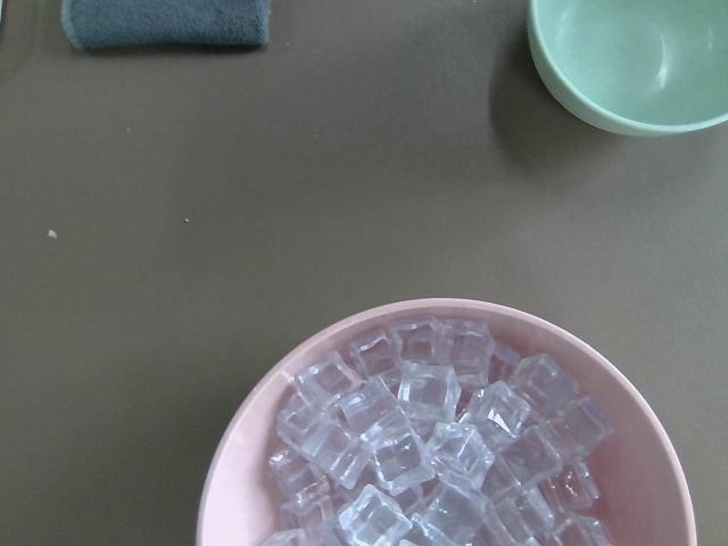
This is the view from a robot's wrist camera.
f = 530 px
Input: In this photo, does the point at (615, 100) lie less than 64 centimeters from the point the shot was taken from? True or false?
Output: true
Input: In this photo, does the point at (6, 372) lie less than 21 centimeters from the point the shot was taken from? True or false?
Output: false
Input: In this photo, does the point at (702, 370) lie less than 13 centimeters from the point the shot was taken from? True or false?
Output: false
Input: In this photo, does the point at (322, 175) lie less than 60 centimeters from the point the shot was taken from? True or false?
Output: true
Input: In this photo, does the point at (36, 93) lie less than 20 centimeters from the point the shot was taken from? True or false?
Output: false
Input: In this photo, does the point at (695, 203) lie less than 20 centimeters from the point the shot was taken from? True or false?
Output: false
